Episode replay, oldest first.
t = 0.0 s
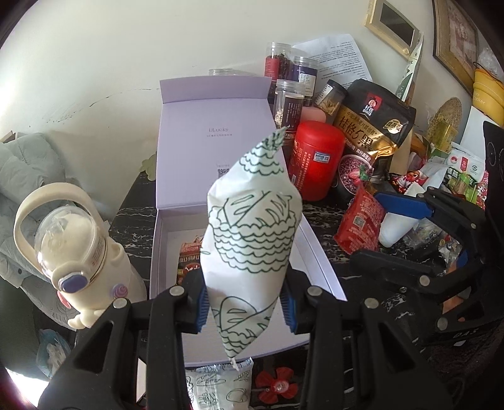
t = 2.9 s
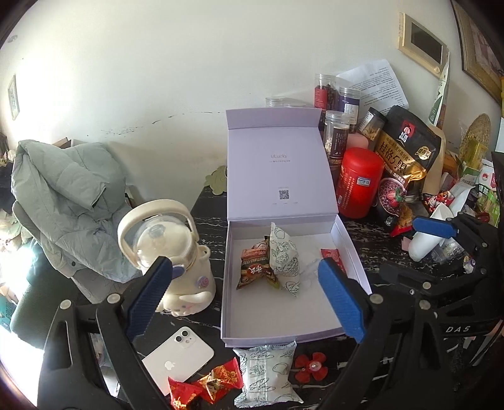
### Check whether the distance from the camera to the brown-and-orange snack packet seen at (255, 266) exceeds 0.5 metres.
no

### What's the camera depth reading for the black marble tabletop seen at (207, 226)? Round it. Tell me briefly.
Depth: 0.45 metres.

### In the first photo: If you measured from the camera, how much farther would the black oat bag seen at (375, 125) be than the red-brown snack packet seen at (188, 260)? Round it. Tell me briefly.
0.07 metres behind.

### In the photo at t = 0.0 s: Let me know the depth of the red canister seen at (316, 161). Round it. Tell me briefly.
About 0.34 metres.

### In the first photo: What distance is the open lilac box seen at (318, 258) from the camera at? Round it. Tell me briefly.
The depth is 0.25 metres.

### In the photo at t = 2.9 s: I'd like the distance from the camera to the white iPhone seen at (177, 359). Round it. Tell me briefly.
Roughly 0.21 metres.

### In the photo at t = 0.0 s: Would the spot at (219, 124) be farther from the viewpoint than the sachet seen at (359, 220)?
yes

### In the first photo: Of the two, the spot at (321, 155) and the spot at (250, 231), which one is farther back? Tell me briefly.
The spot at (321, 155) is farther.

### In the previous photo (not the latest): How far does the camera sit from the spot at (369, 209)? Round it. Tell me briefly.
It's 0.13 metres away.

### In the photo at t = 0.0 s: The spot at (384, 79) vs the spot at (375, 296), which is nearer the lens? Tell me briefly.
I'd say the spot at (375, 296).

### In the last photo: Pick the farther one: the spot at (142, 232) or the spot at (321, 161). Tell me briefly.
The spot at (321, 161) is deeper.

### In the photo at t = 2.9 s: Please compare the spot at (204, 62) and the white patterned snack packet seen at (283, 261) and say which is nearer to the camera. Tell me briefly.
Pretty sure it's the white patterned snack packet seen at (283, 261).

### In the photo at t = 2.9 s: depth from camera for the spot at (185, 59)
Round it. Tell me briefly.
I'd say 0.45 metres.

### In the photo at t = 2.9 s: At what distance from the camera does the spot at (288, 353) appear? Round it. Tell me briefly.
I'd estimate 0.20 metres.

